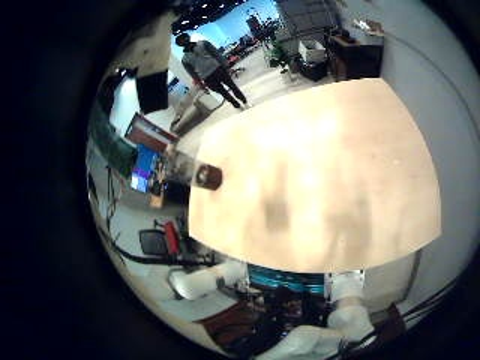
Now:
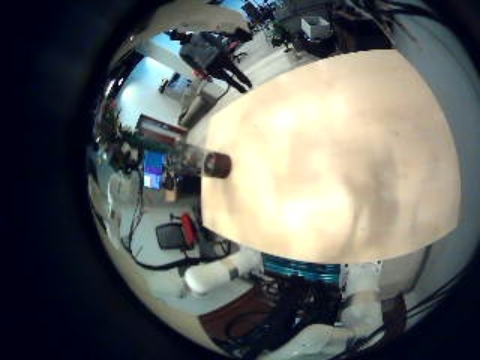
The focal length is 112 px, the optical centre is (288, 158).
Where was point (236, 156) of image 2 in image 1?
[226, 170]
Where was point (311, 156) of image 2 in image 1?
[297, 175]
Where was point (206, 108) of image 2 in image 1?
[199, 118]
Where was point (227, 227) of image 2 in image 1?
[213, 237]
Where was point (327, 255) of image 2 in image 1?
[310, 265]
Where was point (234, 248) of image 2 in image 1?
[218, 260]
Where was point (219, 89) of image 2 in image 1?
[215, 101]
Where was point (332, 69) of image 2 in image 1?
[321, 97]
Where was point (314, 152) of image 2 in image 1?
[300, 171]
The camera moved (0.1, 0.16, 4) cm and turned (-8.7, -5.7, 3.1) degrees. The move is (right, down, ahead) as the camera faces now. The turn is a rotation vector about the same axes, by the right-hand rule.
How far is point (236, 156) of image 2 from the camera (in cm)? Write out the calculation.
Match in image 1: (226, 170)
Lens distortion: small
Without the rotation = (226, 170) rotated by (8.7, 5.7, -3.1) degrees = (240, 156)
Parallax in x = 240 - 236 = 4 px, too small to triangulate
Depth by eye ≈ 48.7 cm
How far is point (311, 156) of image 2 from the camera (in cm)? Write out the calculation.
Match in image 1: (297, 175)
Lens distortion: small
Without the rotation = (297, 175) rotated by (8.7, 5.7, -3.1) degrees = (309, 157)
Parallax in x = 309 - 311 = -2 px, too small to triangulate
Depth by eye ≈ 33.1 cm
